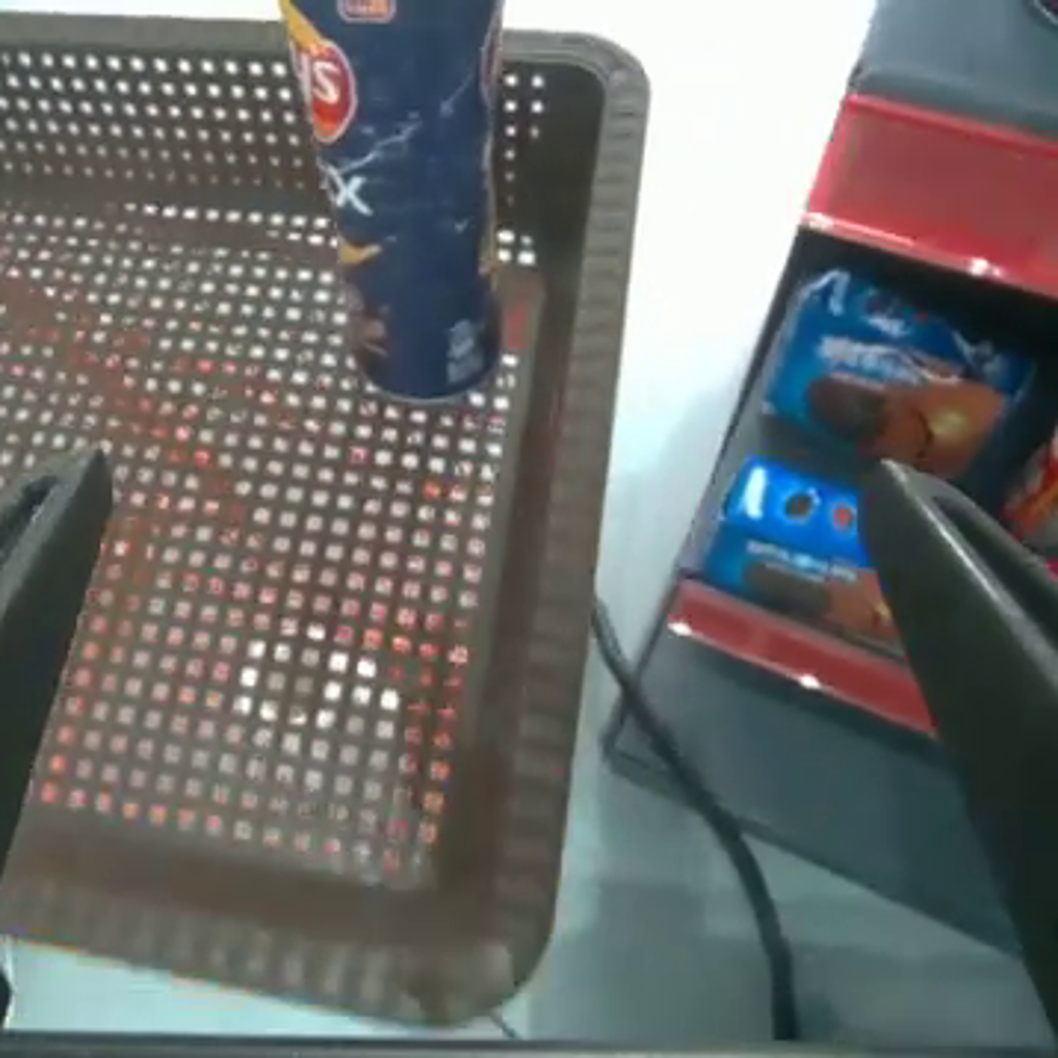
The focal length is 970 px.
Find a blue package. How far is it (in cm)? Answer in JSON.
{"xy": [896, 388], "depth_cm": 61.8}
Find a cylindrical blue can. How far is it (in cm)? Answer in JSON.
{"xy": [397, 69], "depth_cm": 24.5}
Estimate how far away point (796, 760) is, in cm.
100.9
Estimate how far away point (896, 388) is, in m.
0.62
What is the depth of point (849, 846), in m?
0.97
